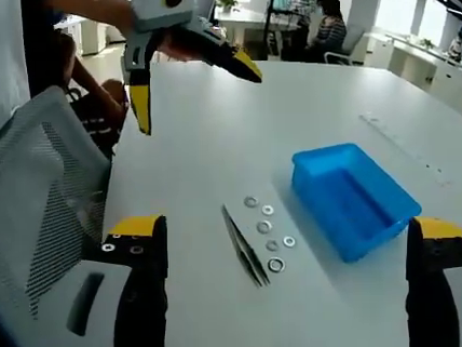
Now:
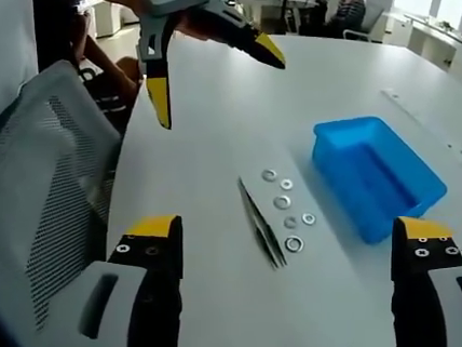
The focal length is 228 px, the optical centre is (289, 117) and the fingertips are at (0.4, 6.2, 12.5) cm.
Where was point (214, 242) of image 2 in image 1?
[201, 264]
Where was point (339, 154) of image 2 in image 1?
[316, 180]
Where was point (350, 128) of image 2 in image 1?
[327, 155]
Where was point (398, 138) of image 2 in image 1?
[374, 163]
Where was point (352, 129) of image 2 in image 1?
[329, 156]
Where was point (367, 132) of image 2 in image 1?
[344, 158]
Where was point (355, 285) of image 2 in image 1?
[335, 301]
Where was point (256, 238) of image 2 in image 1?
[240, 260]
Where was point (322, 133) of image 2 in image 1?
[299, 161]
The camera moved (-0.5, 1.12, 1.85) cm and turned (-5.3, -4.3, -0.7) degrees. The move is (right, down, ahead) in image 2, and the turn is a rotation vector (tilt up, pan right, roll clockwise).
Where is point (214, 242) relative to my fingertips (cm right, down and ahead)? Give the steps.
Match in image 1: (201, 264)
Lens distortion: too large to triangulate
Depth by eye ≈ 19.6 cm
Right of the camera ≈ -7.6 cm
Down from the camera ≈ 12.6 cm
Offset = (right, down, depth) − fingertips = (-7.6, 12.6, 19.6) − (0.4, 6.2, 12.5) = (-8.0, 6.4, 7.1) cm
Would closing now pinch that exact spot? no
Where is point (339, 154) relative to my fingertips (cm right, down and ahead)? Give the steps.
Match in image 1: (316, 180)
Lens distortion: small
Without the rotation = (316, 180) rotated by (5.3, 4.3, 0.7) degrees = (332, 159)
Parallax in x = 332 − 339 = -7 px, too small to triangulate
Depth by eye ≈ 25.9 cm
Right of the camera = (x − centre x) × depth ÷ focal length = (339 − 289) × 25.9 ÷ 228 = 5.7 cm
Down from the camera = (y − centre y) × depth ÷ focal length = (154 − 117) × 25.9 ÷ 228 = 4.2 cm
Offset = (right, down, depth) − fingertips = (5.7, 4.2, 25.9) − (0.4, 6.2, 12.5) = (5.3, -2.0, 13.4) cm
Would closing now pinch that exact spot? no
